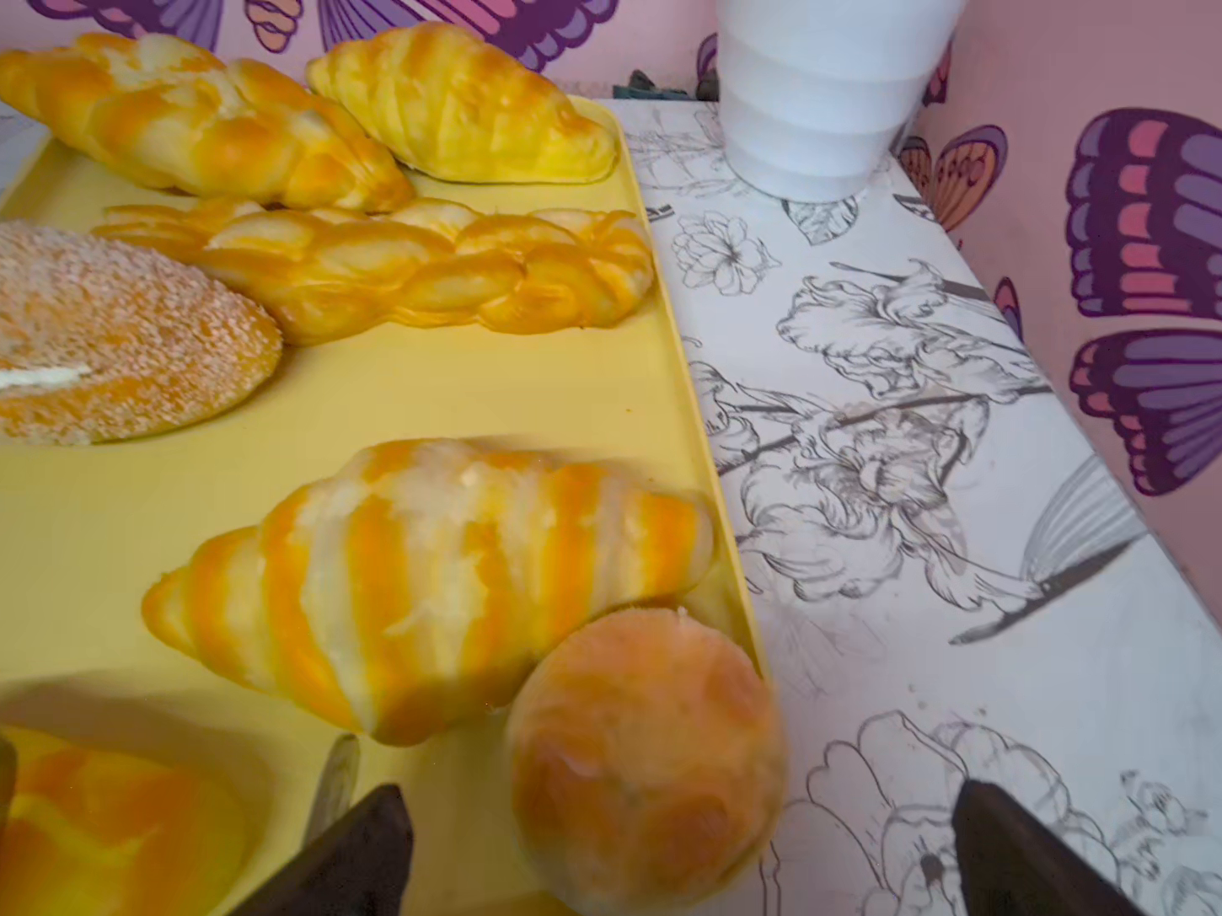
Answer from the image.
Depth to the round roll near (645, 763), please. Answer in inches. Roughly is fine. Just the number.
5
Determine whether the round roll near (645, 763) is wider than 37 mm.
Yep.
